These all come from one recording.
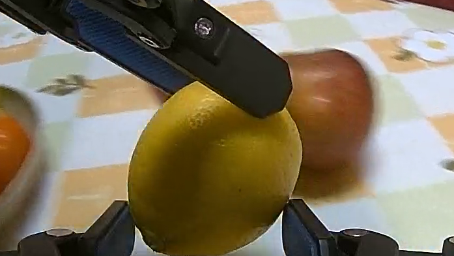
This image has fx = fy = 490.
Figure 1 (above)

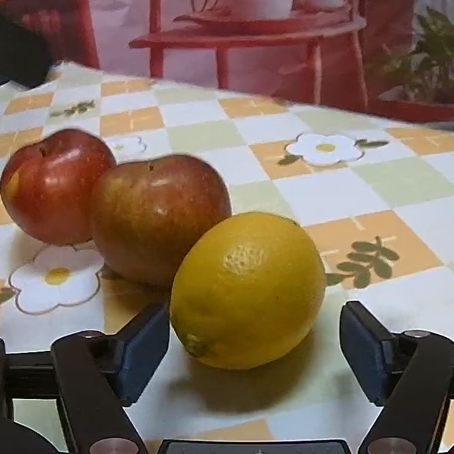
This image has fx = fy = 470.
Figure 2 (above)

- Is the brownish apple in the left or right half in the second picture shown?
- Left.
